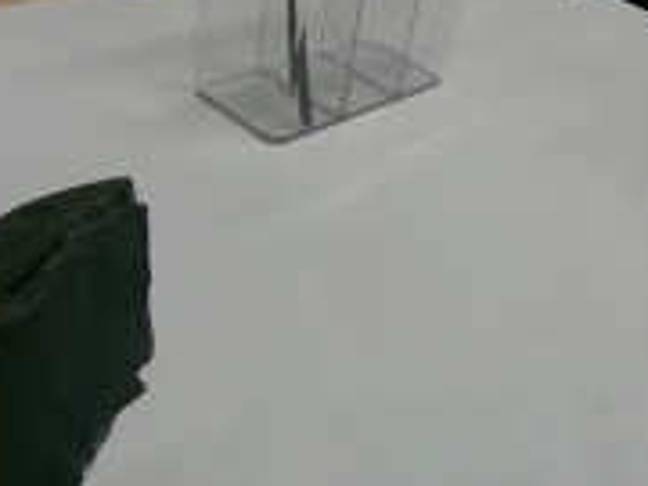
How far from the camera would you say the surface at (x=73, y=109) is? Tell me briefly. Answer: Somewhere near 35.8 cm.
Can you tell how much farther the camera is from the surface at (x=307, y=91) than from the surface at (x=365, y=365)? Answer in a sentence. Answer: The gap is 9.5 cm.
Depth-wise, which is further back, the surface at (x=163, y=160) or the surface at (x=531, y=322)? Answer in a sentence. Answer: The more distant is the surface at (x=163, y=160).
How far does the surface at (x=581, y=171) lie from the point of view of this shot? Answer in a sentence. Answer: I'd say 37.2 cm.
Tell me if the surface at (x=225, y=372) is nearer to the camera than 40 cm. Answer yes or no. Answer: Yes
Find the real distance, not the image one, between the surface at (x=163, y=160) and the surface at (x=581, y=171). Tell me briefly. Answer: Looks like 19.5 cm.
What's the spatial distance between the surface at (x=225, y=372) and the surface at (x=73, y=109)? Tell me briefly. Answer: Somewhere around 16.4 cm.
